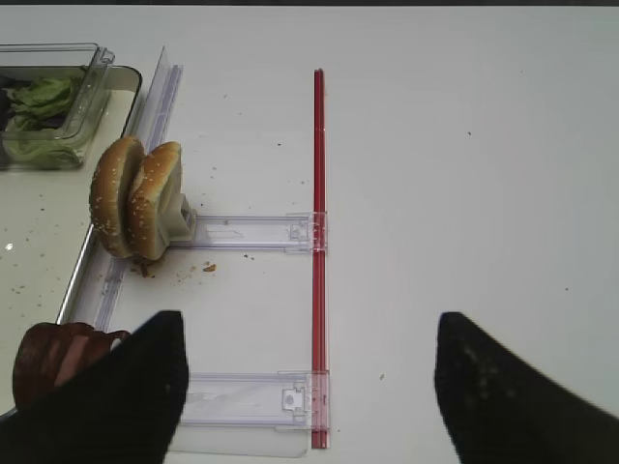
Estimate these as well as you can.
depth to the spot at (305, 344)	349 mm
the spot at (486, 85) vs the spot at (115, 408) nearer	the spot at (115, 408)
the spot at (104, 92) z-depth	499 mm
